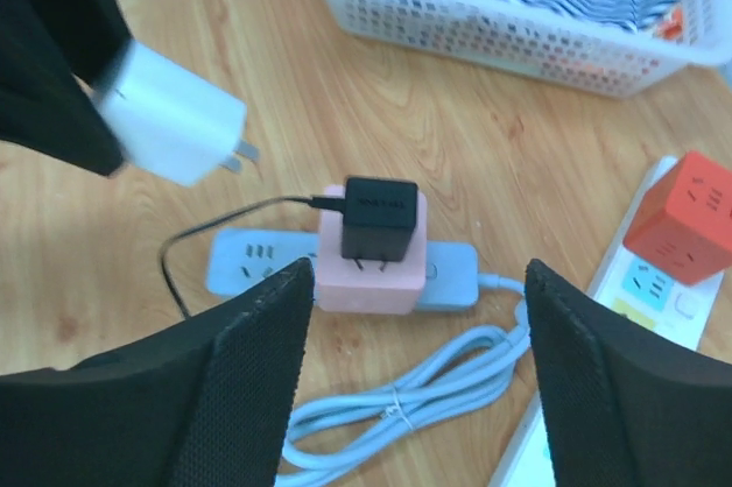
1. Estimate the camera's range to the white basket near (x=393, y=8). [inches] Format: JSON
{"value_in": 15.0}
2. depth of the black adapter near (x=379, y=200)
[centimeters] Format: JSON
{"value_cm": 23.3}
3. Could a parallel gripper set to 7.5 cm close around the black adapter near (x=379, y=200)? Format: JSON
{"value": true}
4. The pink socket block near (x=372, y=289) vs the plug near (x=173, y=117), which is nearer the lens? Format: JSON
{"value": "plug"}
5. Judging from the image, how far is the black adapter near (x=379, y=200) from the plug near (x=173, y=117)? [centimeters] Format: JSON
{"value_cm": 9.5}
